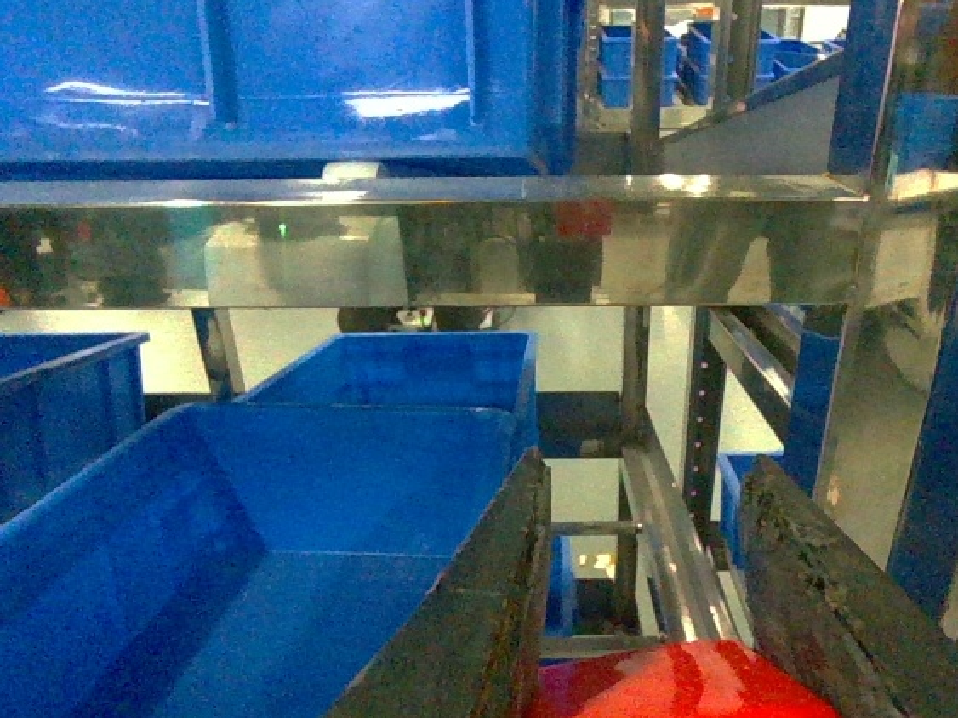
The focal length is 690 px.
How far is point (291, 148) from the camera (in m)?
0.28
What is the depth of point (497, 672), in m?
0.07
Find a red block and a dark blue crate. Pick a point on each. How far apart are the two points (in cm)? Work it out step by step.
Red block: at (681, 686), depth ≈ 7.1 cm
Dark blue crate: at (222, 558), depth ≈ 67.8 cm
Gap across the image ≈ 39.2 cm
Depth gap = 67.8 - 7.1 = 60.7 cm
Distance = √(gap across the image² + depth gap²) = √(39.2² + 60.7²) = 72.3 cm
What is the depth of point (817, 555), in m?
0.07
